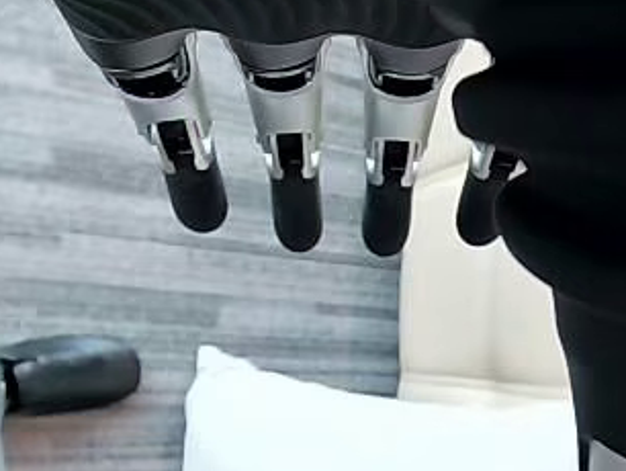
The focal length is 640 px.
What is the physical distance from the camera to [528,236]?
0.221 feet

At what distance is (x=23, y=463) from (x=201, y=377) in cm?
17.1

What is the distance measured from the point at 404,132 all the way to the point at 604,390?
4.17 inches

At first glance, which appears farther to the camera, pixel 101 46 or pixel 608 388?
pixel 101 46

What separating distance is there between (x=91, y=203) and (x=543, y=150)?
592 millimetres

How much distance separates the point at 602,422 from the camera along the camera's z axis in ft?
0.202

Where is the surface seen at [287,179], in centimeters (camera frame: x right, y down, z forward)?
(-0.7, -1.5, 19.3)

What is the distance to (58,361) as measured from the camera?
1.792 ft

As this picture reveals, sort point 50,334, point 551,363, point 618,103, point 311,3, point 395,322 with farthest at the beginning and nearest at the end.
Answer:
1. point 395,322
2. point 50,334
3. point 551,363
4. point 311,3
5. point 618,103

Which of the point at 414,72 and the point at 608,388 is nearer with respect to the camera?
the point at 608,388

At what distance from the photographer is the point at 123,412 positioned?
591 mm

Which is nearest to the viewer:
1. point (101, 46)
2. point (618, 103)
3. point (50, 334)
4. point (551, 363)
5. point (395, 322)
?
point (618, 103)

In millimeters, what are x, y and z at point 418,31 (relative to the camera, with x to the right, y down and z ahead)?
(15, -28, 98)

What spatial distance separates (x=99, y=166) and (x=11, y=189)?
76 mm

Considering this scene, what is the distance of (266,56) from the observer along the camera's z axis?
14.2 cm

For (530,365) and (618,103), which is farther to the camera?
(530,365)

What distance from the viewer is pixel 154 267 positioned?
62.3 cm

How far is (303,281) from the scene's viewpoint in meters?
0.679

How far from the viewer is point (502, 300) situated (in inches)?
19.11

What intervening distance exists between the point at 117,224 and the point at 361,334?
272mm

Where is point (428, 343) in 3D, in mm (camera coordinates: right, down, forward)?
(107, 98, 577)

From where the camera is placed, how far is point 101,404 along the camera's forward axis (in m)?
0.566

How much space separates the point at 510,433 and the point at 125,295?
389 mm
